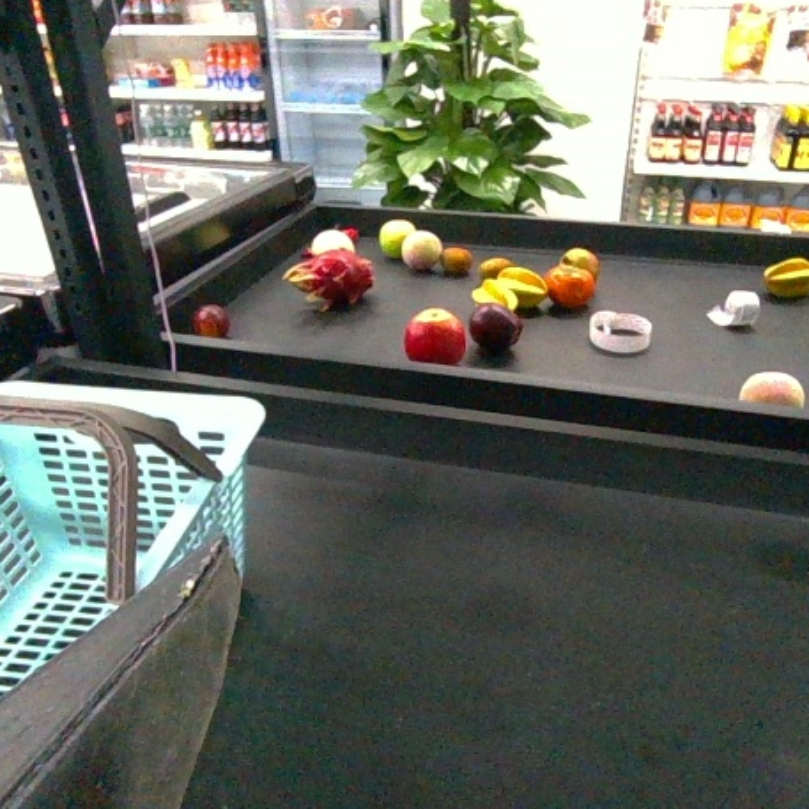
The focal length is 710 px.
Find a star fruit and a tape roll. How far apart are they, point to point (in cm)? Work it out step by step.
Star fruit: pixel (793, 278), depth ≈ 121.7 cm
Tape roll: pixel (620, 331), depth ≈ 111.3 cm
Gap across the image ≈ 34.3 cm
Depth gap = 121.7 − 111.3 = 10.4 cm
Total distance = √(gap across the image² + depth gap²) = √(34.3² + 10.4²) = 35.8 cm
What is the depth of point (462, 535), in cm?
73.5
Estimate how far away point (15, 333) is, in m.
0.957
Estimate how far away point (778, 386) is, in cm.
89.0
